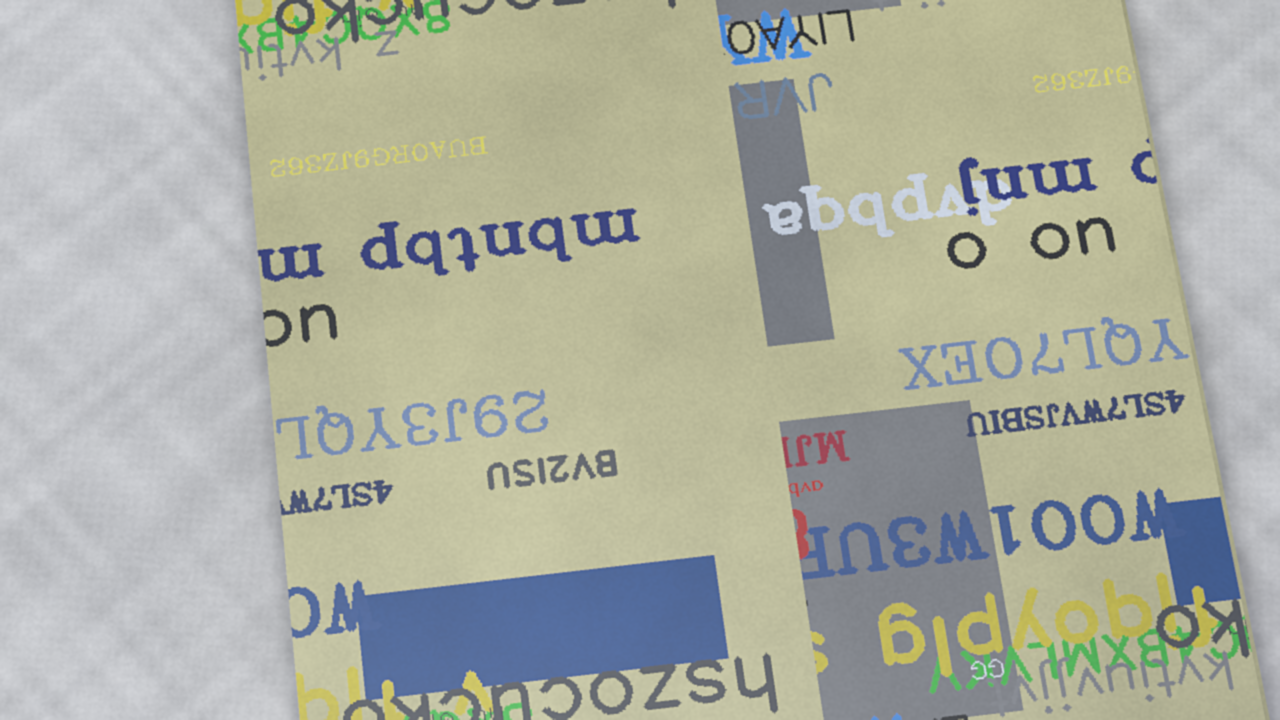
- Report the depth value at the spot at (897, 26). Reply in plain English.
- 78.4 cm or so.
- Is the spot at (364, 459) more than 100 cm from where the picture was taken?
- no
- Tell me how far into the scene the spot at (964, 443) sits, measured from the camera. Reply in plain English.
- Estimated at 74.5 cm.
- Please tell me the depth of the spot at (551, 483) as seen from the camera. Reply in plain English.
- Close to 74.2 cm.
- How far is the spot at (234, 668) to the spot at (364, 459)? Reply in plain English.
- Looks like 4.5 cm.
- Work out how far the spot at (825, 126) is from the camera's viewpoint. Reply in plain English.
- 77.4 cm from the camera.
